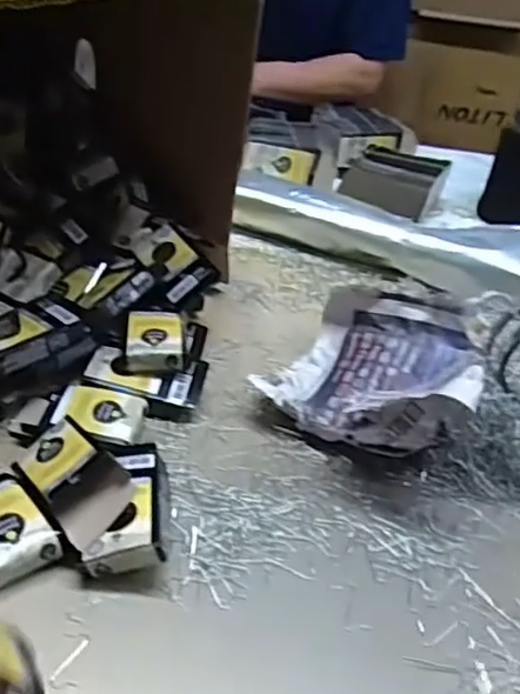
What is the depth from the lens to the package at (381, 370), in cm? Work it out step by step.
Opposite edges: (248, 377), (485, 376)
Actual size across the view ≈ 20.3 cm
Size in pixels = sqrt((485 - 248)^2 + (377 - 376)^2) = 237 px
Focal length ≈ 700 px
Distance = focal length * actual size / size in pixels = 700 * 20.3 / 237 = 60.0 cm
